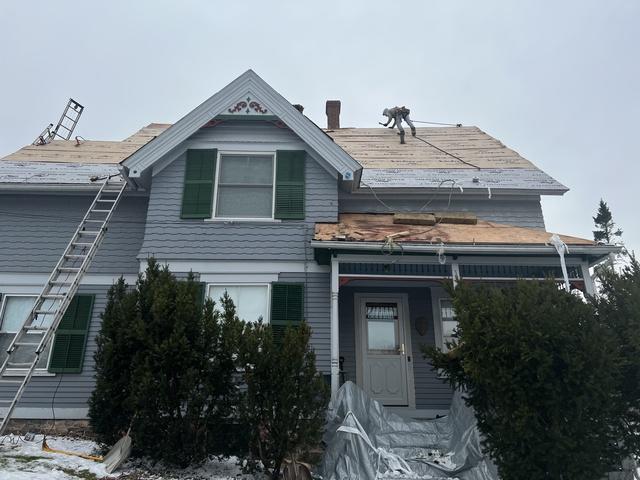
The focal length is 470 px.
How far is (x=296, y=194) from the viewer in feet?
29.9

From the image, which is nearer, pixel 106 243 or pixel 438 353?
pixel 438 353

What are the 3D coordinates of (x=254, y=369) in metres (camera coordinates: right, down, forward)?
(-0.78, 1.55, 5.64)

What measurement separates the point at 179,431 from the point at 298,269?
145 inches

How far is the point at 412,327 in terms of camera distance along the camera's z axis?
9.20 metres

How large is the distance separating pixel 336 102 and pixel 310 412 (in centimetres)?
1107

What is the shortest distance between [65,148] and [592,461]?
12.3 metres

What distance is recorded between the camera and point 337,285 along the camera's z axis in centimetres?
775

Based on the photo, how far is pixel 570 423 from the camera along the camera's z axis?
4.87 m

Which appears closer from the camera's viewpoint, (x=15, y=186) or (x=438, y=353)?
(x=438, y=353)

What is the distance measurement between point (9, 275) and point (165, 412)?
17.8ft

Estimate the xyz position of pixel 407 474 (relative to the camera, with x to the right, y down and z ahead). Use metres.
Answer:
(1.11, 2.97, 5.97)

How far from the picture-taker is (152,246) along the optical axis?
28.5ft

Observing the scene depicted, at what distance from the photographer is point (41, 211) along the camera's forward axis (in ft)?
31.3

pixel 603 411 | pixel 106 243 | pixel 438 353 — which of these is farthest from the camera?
pixel 106 243

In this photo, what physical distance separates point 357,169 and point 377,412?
4417 mm

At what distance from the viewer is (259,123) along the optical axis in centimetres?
960

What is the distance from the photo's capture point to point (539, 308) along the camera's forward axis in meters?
5.16

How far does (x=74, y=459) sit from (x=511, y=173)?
9.61 metres

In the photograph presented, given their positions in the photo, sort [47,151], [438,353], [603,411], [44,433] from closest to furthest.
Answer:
1. [603,411]
2. [438,353]
3. [44,433]
4. [47,151]

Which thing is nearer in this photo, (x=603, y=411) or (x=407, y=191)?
(x=603, y=411)

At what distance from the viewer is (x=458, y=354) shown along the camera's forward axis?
5.67 metres

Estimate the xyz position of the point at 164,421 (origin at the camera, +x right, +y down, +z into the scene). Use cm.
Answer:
(-189, 220, 572)
